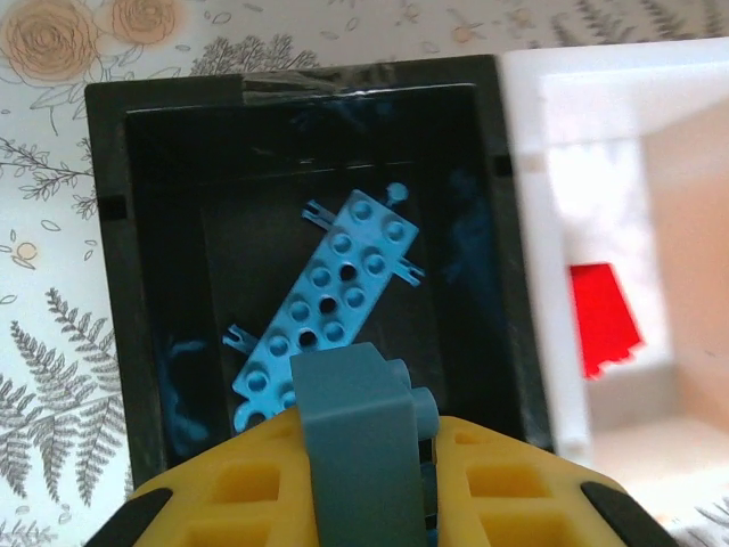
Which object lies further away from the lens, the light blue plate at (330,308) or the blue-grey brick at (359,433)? That would be the light blue plate.
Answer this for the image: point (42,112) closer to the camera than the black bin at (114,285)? no
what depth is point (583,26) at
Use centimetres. I'd estimate 22.5 centimetres.
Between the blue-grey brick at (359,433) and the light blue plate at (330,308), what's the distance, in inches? Straight line: 4.6 inches.
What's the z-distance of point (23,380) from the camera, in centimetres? Its depth is about 18.6 centimetres.
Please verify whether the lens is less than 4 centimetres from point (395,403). no
